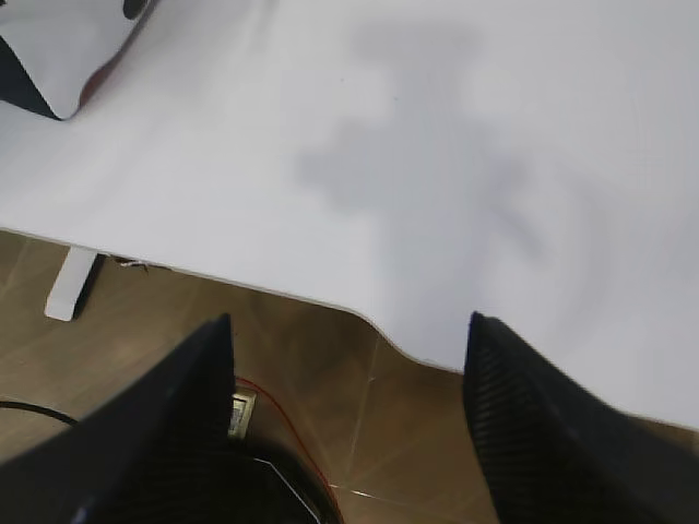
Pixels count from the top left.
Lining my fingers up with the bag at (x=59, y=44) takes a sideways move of 20.2 cm left.
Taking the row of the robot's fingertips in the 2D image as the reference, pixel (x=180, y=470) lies below it.
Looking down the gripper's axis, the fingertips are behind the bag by 32.3 cm.
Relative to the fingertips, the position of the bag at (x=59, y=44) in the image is higher.
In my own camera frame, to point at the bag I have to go up.
